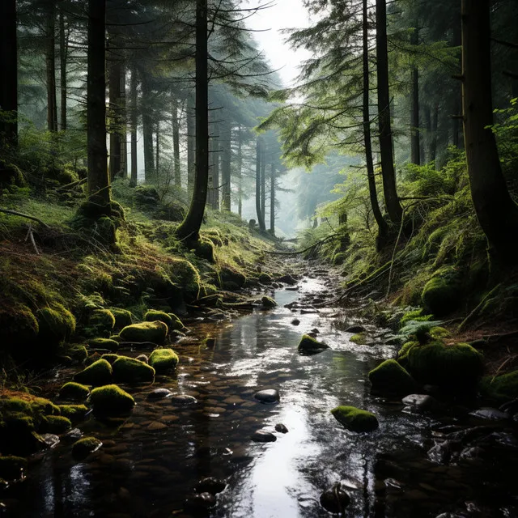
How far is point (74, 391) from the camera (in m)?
4.160
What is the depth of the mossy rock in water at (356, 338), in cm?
672.3
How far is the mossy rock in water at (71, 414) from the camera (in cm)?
374.2
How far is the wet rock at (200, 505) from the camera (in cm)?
257.8
